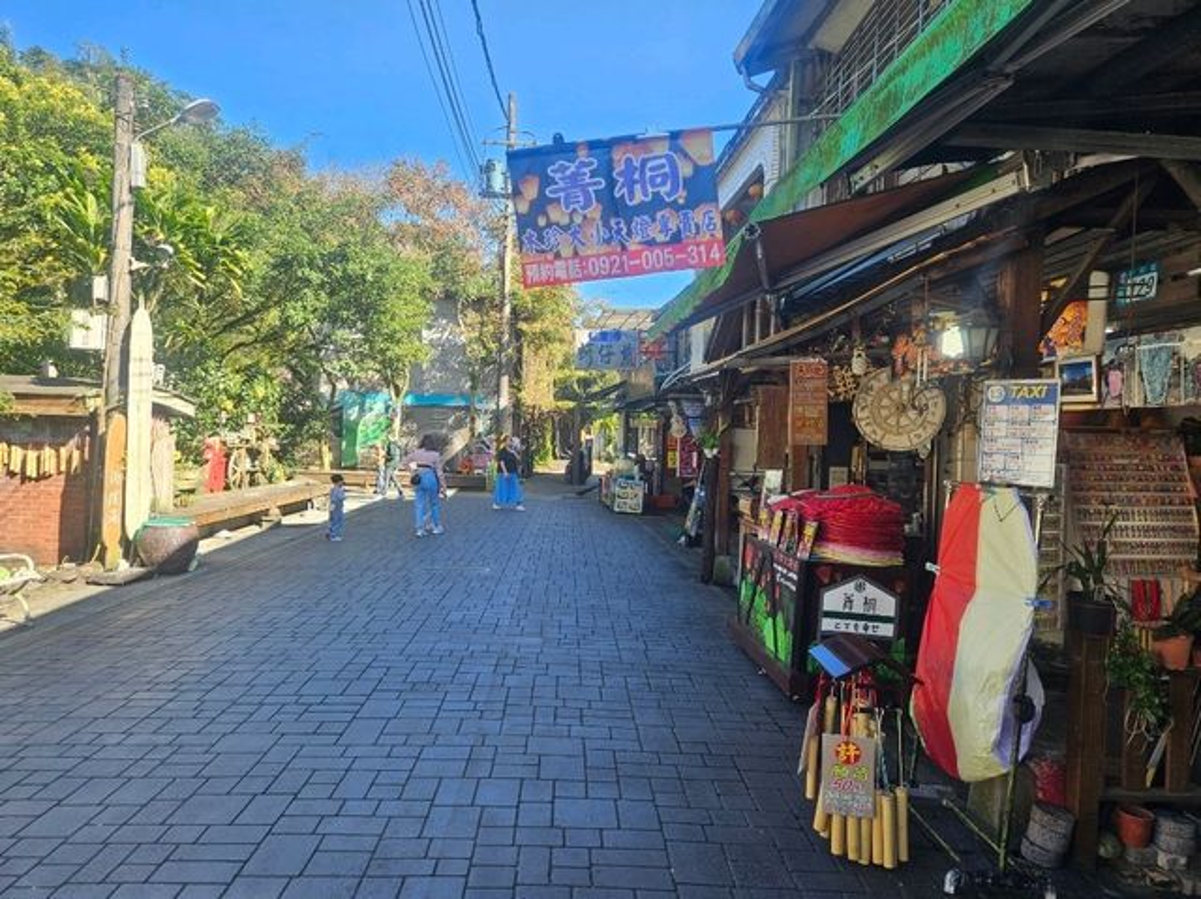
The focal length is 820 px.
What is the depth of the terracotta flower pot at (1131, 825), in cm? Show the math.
Opposite edges: (1133, 805), (1133, 849)
Real span ≈ 19.3 cm
Span in pixels = 849 − 805 = 44 px
Distance from the camera = focal length × real span / span in pixels = 820 × 19.3 / 44 = 359.7 cm
